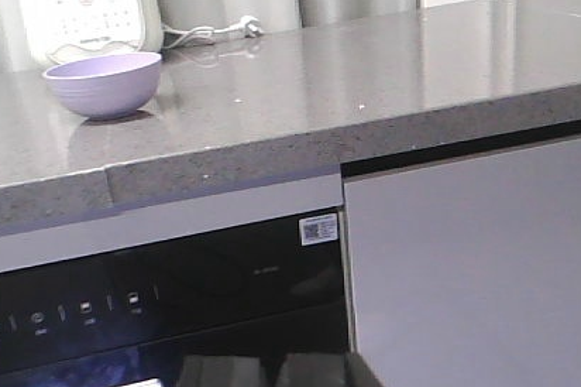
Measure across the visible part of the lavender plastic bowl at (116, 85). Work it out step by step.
Real size ≈ 11.6 cm
Endpoints: (53, 93), (158, 80)
Size in the image = √((158 − 53)² + (93 − 80)²) = 106 px
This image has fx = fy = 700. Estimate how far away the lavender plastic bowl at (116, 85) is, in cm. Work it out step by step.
Depth = focal length × real size ÷ size in the image = 700 × 11.6 ÷ 106 = 76.6 cm
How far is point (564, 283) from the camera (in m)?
0.808
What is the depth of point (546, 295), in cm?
81.0
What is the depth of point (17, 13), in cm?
117.0
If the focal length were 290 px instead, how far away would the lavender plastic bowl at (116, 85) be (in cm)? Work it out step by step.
Depth = focal length × real size ÷ size in the image = 290 × 11.6 ÷ 106 = 31.7 cm
